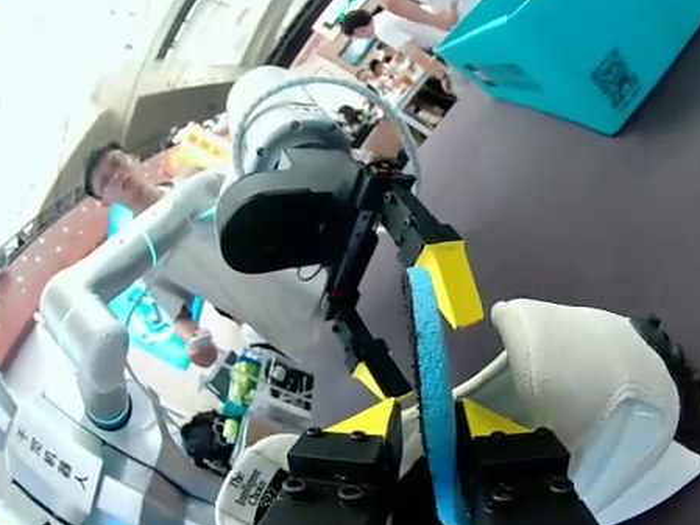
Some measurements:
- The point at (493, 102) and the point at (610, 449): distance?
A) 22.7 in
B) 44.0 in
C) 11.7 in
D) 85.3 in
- A
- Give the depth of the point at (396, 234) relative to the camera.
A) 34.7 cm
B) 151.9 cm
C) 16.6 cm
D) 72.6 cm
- C
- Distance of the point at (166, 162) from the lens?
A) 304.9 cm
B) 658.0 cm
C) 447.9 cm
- C
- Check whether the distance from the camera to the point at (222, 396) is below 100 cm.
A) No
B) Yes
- A
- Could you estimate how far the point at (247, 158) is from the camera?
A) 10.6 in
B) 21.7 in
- A
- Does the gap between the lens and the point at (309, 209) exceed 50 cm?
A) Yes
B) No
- B
